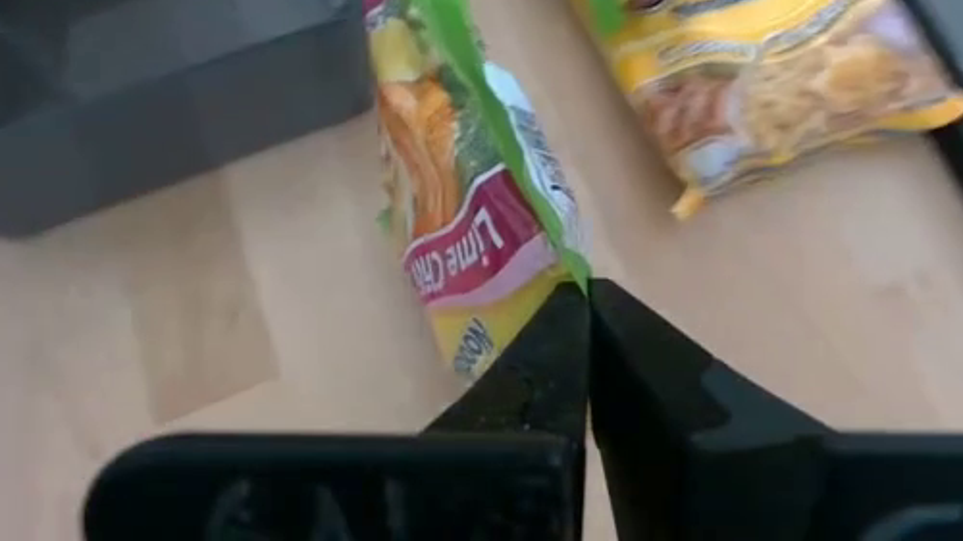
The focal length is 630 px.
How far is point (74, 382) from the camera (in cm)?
23.2
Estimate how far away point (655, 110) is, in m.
0.26
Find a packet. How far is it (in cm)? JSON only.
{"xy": [775, 62], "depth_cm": 24.9}
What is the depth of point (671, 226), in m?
0.27
